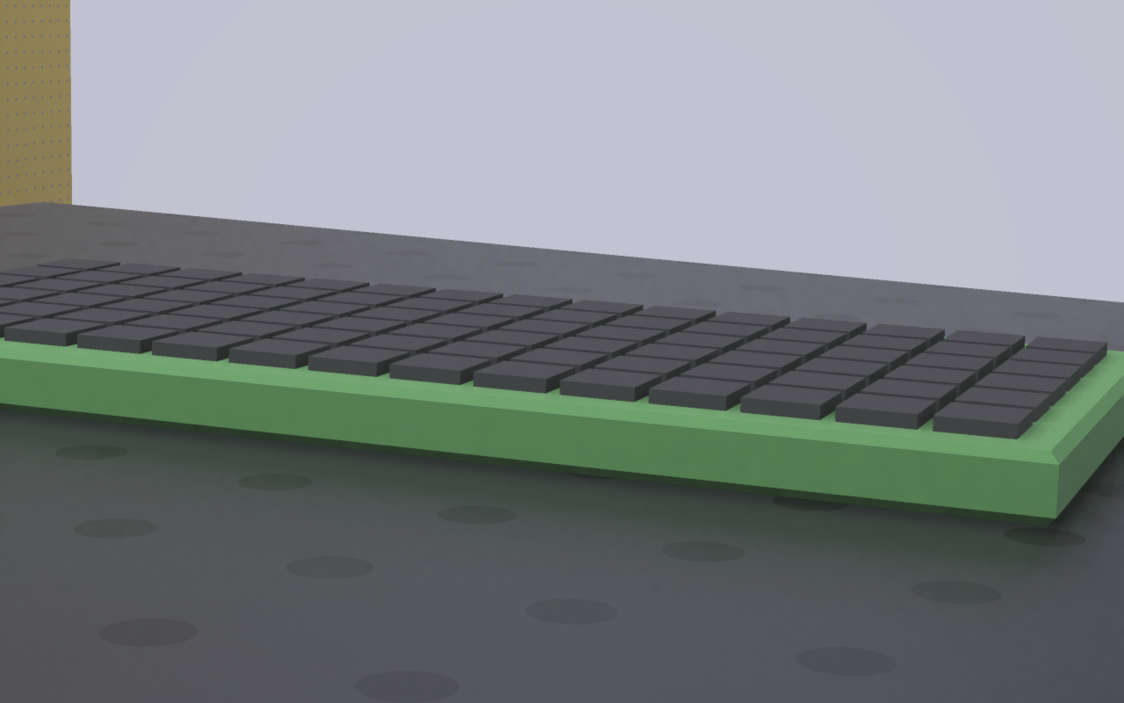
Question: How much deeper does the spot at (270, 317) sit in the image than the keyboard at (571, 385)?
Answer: 7.3 cm more distance.

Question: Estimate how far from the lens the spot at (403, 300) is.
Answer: Somewhere near 56.2 cm.

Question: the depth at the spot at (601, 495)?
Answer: The spot at (601, 495) sits about 43.2 cm away.

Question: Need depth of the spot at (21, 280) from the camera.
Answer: Somewhere near 58.1 cm.

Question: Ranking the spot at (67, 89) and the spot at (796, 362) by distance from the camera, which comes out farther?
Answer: the spot at (67, 89)

